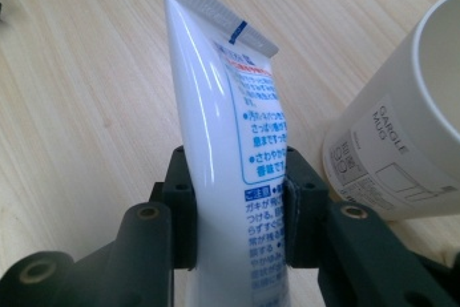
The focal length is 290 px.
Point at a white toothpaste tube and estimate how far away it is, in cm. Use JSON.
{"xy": [225, 124], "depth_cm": 7.8}
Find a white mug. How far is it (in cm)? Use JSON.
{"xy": [411, 124], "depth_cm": 9.3}
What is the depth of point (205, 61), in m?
0.079
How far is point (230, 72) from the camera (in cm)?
8.2
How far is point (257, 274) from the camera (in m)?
0.078
